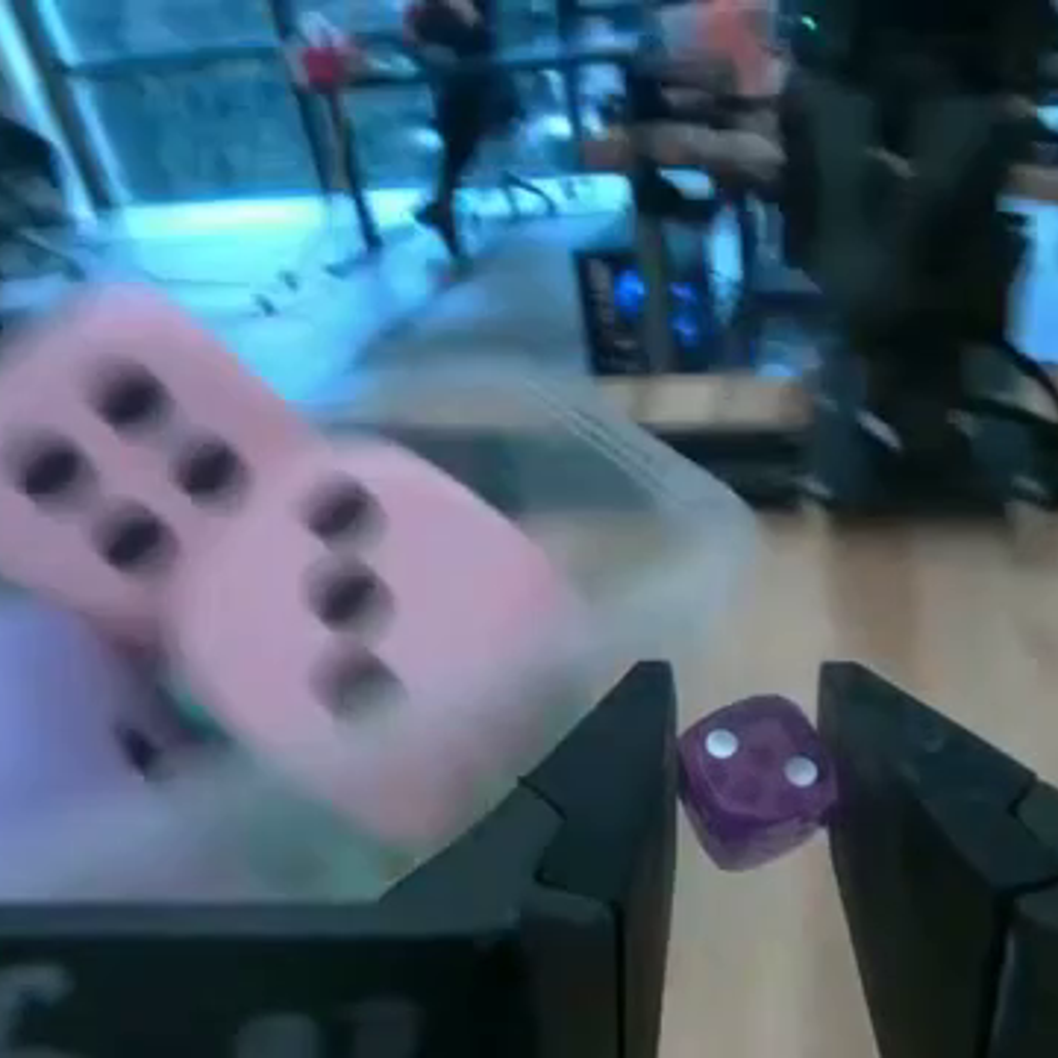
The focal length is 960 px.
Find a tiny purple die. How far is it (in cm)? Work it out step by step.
Location: (753, 780)
Edges: (724, 706), (786, 852)
Apparent span = √((786 − 724)² + (852 − 706)²) = 159 px
Real span ≈ 1.6 cm
Depth = focal length × real span ÷ apparent span = 960 × 1.6 ÷ 159 = 9.7 cm
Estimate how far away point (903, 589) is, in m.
0.460
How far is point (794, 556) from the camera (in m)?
0.493
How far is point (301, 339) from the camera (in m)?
3.448
